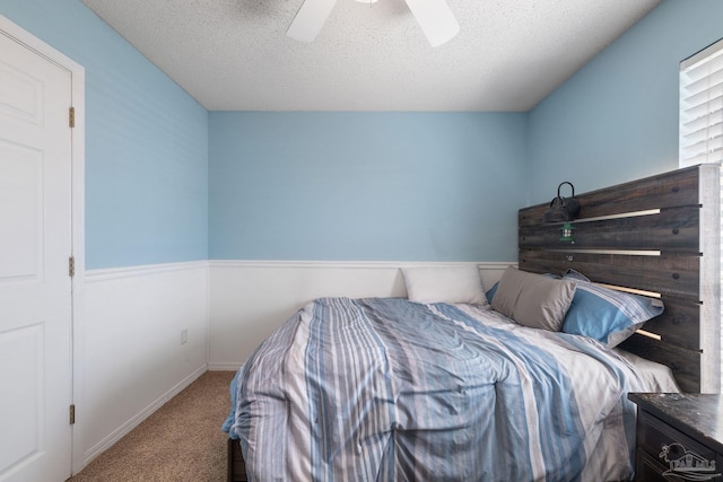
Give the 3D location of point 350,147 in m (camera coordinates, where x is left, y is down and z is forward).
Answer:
(0.10, -0.89, 2.77)

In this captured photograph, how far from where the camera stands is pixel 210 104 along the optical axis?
105 inches

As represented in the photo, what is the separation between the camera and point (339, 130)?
109 inches

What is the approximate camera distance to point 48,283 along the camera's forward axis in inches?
55.2

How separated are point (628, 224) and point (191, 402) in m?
3.08

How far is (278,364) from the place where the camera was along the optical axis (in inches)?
48.1

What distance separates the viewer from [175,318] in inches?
91.5

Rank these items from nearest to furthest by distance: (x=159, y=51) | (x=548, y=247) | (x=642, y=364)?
(x=642, y=364) < (x=159, y=51) < (x=548, y=247)

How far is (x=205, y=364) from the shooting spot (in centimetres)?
271

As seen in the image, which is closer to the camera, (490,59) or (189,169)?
(490,59)

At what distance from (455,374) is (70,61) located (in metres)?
2.42

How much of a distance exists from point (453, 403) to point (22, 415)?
1.90m

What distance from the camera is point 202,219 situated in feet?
8.91

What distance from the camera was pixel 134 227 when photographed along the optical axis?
1.93 meters

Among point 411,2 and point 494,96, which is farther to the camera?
point 494,96

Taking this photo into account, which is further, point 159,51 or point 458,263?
point 458,263

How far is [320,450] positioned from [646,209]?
6.25ft

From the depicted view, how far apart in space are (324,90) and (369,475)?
8.26 ft

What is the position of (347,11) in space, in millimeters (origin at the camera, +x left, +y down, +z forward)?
(77, -1257, 1592)

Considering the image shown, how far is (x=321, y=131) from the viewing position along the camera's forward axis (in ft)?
9.08

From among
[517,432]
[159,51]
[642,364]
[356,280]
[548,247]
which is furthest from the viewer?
[356,280]

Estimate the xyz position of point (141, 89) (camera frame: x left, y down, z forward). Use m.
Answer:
(1.50, -1.03, 1.98)

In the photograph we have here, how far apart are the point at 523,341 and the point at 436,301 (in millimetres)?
1039
